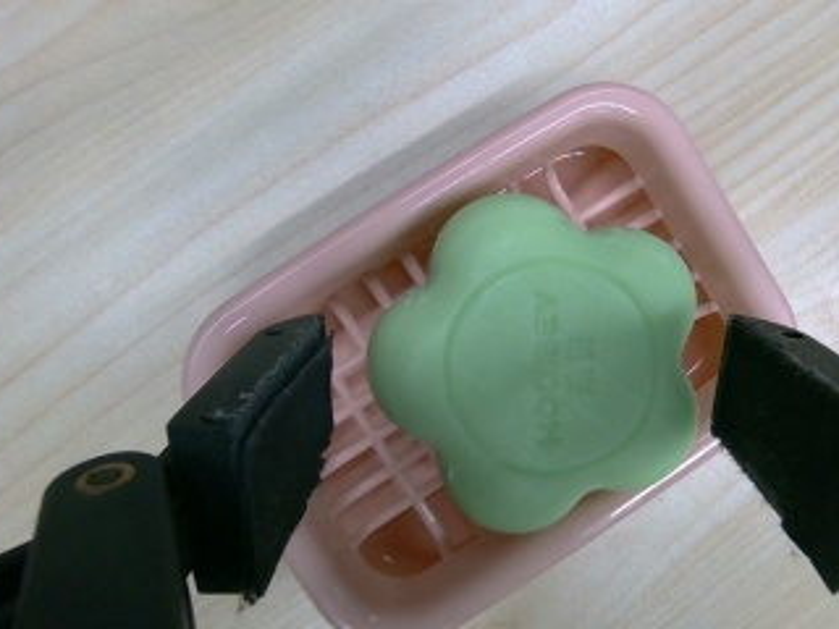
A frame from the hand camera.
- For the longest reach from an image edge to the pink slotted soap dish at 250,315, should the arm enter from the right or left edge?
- Right.
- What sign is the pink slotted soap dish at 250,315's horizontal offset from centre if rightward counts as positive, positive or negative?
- Negative.
